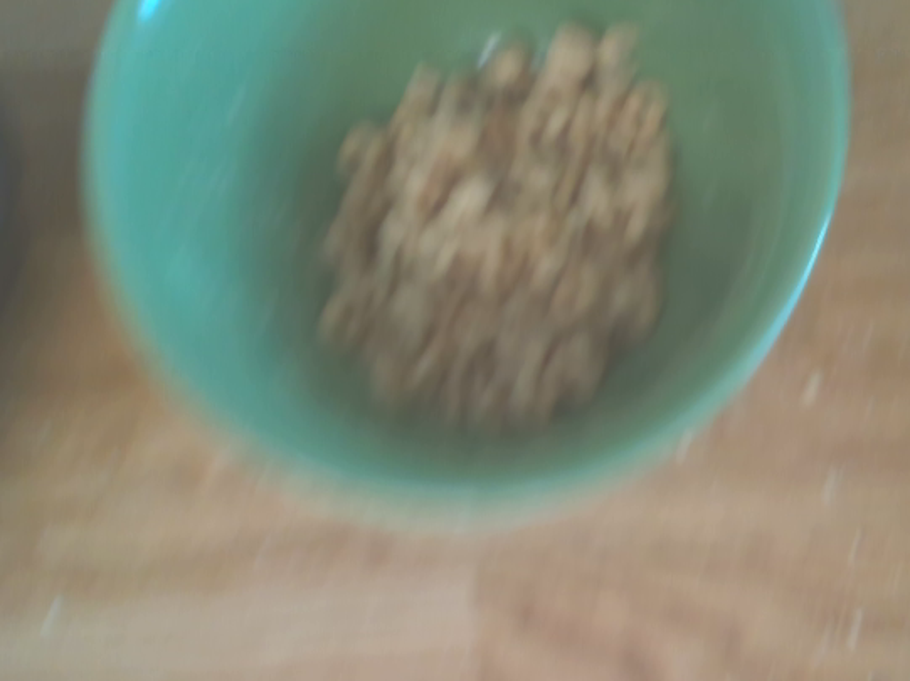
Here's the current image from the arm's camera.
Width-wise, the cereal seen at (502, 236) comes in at 83 millimeters.
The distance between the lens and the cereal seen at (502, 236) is 250 millimeters.
